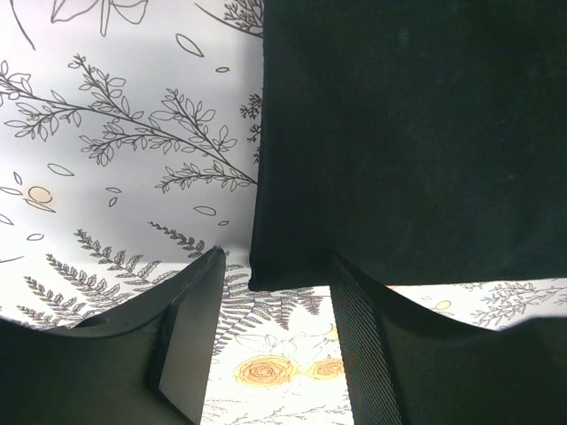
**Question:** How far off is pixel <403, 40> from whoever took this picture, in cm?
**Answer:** About 10.0 cm.

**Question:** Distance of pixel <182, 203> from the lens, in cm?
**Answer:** About 13.2 cm.

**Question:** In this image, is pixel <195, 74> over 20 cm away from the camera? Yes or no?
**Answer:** No.

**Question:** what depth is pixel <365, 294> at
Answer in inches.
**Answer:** About 3.7 in.

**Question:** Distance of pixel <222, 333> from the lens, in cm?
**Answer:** About 18.5 cm.

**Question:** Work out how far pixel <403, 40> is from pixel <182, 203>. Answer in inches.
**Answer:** About 3.6 in.

